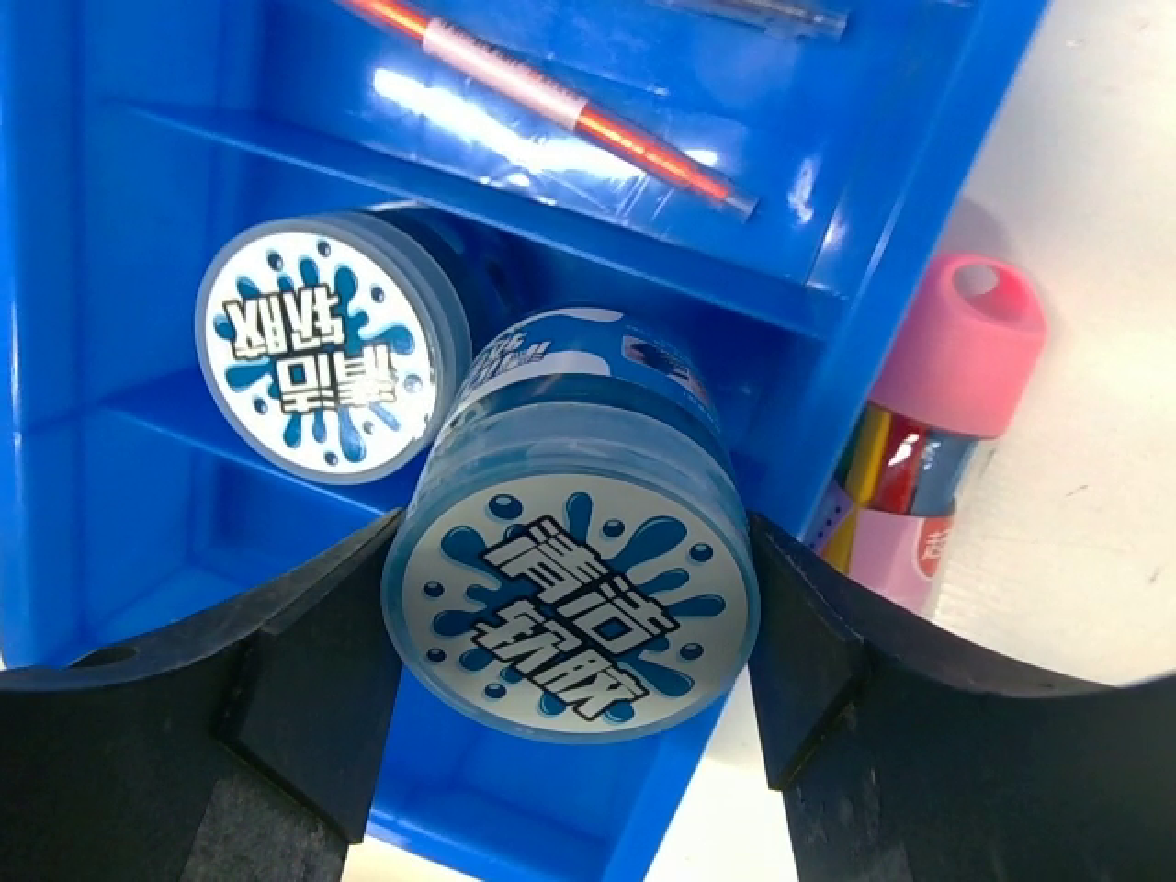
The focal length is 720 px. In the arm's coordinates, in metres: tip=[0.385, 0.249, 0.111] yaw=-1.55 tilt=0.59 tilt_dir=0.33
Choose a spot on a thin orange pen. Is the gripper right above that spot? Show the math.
Thin orange pen: pixel (554, 101)
Where the gripper would land: (575, 528)
Offset right in the image ≈ -0.025 m
Offset up in the image ≈ 0.091 m
Image right, in the arm's axes = (cos(yaw), sin(yaw)) = (cos(-1.55), sin(-1.55)) = (0.021, -1.000)
Image up, in the arm's axes = (-sin(yaw), cos(yaw)) = (1.000, 0.021)
Move = offset right × image right + offset up × image up = -0.025 × (0.021, -1.000) + 0.091 × (1.000, 0.021) = (0.090, 0.027) m
Goal = tip + move = (0.385, 0.249) + (0.090, 0.027) = (0.475, 0.276) m
Distance to move = √(0.090² + 0.027²) = 0.094 m
Lined up (within 0.02 m)? 0.094 ≥ 0.02, so no
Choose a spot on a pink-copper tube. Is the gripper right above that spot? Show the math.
Pink-copper tube: pixel (938, 443)
Where the gripper would land: (575, 528)
Offset right in the image ≈ 0.082 m
Offset up in the image ≈ 0.004 m
Image right, in the arm's axes = (cos(yaw), sin(yaw)) = (cos(-1.55), sin(-1.55)) = (0.021, -1.000)
Image up, in the arm's axes = (-sin(yaw), cos(yaw)) = (1.000, 0.021)
Move = offset right × image right + offset up × image up = 0.082 × (0.021, -1.000) + 0.004 × (1.000, 0.021) = (0.006, -0.082) m
Goal = tip + move = (0.385, 0.249) + (0.006, -0.082) = (0.391, 0.167) m
Distance to move = √(0.006² + (-0.082)²) = 0.082 m
Lined up (within 0.02 m)? 0.082 ≥ 0.02, so no
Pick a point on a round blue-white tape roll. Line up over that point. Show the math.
Round blue-white tape roll: pixel (574, 609)
Where the gripper would land: (575, 528)
Offset right in the image ≈ 0.009 m
Offset up in the image ≈ 0.003 m
Image right, in the arm's axes = (cos(yaw), sin(yaw)) = (cos(-1.55), sin(-1.55)) = (0.021, -1.000)
Image up, in the arm's axes = (-sin(yaw), cos(yaw)) = (1.000, 0.021)
Move = offset right × image right + offset up × image up = 0.009 × (0.021, -1.000) + 0.003 × (1.000, 0.021) = (0.003, -0.009) m
Goal = tip + move = (0.385, 0.249) + (0.003, -0.009) = (0.388, 0.240) m
Distance to move = √(0.003² + (-0.009)²) = 0.009 m
Lined up to begin with (within 0.02 m)? 0.009 < 0.02, so yes
